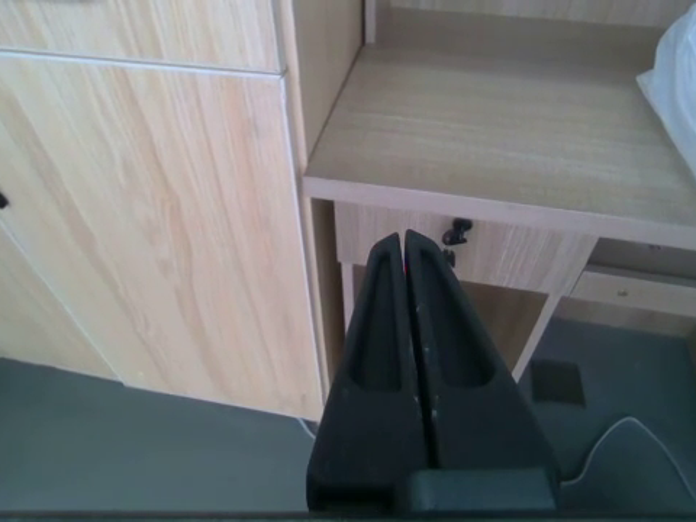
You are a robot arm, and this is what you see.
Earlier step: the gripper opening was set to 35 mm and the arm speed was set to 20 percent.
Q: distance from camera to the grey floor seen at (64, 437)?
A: It's roughly 96.6 centimetres from the lens.
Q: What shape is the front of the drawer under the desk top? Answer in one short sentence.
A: The drawer front is rectangular.
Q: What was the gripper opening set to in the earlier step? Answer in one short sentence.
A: The gripper opening was set to 35 mm.
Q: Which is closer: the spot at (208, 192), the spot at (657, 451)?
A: It's the spot at (208, 192).
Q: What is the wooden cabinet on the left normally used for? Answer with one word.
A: Storage
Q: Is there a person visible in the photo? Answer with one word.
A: No
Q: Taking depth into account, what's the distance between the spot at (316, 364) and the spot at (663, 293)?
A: About 50.4 centimetres.
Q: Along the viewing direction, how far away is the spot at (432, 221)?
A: 53.6 centimetres or so.
